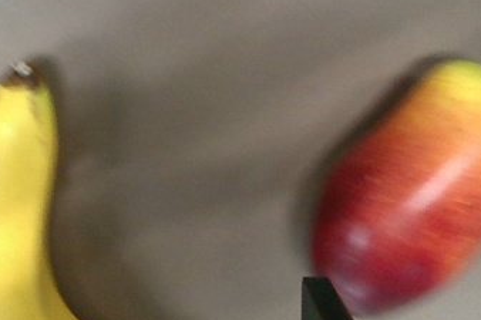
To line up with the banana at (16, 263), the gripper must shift left.
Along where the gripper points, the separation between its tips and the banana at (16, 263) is 2.6 inches.
